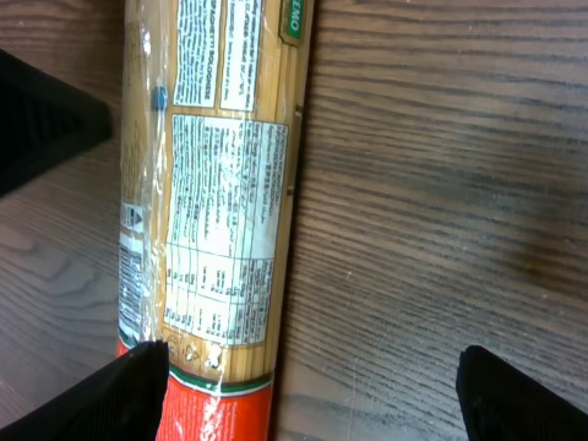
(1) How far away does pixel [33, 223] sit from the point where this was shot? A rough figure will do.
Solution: around 0.27 m
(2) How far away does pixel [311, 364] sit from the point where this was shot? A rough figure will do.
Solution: around 0.16 m
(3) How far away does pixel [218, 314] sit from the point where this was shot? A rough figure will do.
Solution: around 0.15 m
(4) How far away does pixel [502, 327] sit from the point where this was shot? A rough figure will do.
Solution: around 0.12 m
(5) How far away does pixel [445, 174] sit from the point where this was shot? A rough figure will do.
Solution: around 0.13 m
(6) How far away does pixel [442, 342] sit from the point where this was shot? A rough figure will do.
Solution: around 0.13 m
